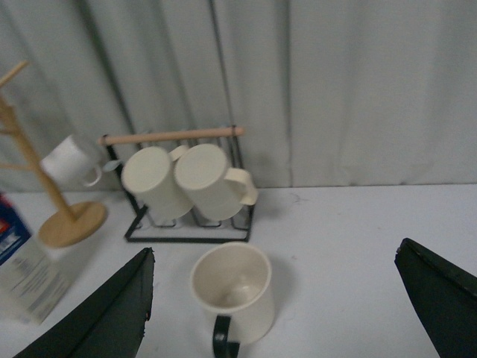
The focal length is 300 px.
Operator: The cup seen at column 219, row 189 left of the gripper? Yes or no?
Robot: Yes.
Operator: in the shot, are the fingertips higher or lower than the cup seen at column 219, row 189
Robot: Lower.
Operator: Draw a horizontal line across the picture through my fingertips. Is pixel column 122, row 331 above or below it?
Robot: Below.
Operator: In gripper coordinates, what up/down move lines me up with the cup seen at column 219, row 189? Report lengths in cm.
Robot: 14.0 centimeters down.
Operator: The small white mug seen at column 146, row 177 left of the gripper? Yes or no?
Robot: Yes.
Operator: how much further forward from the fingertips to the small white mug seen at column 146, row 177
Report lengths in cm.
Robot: 28.4 centimeters.
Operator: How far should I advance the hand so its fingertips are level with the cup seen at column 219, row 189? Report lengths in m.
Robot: 0.267 meters.
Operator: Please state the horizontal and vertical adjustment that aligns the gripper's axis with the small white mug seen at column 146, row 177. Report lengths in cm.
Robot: 13.7 centimeters left and 13.0 centimeters down.
